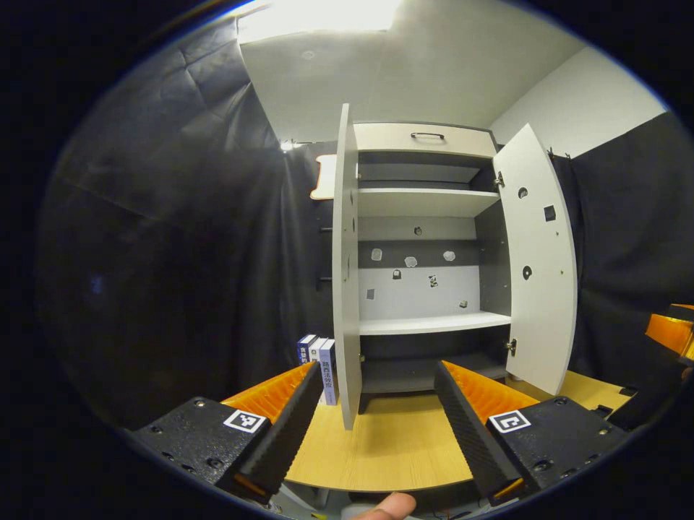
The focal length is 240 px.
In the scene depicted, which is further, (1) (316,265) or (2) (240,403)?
(1) (316,265)

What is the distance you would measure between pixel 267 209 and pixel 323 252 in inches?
14.35

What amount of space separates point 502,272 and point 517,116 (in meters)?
2.481

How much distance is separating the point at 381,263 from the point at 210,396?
85.9 centimetres

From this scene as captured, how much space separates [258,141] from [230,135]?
0.769 feet

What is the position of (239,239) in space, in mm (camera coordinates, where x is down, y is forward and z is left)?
(-97, 894, 453)

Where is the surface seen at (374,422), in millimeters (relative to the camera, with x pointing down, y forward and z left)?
(531, 509, -58)

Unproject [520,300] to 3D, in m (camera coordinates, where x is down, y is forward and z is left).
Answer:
(0.124, 0.477, -0.456)

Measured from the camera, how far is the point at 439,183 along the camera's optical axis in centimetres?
81.6

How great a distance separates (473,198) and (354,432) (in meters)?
0.849

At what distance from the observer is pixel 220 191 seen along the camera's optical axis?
2.461 feet

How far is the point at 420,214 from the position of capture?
785 millimetres

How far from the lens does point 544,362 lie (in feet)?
1.117

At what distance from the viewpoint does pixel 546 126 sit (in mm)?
1142

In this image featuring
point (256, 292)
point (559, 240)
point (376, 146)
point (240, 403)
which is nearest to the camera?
point (240, 403)

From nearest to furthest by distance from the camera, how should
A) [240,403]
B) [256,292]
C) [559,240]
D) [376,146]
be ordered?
[240,403] → [559,240] → [376,146] → [256,292]

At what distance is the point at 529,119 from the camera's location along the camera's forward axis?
1.349 metres

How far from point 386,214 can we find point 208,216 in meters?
0.635

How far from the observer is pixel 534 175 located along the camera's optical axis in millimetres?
377

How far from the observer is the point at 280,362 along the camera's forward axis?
0.962 m

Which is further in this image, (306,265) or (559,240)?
(306,265)

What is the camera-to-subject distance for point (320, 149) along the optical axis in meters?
1.087
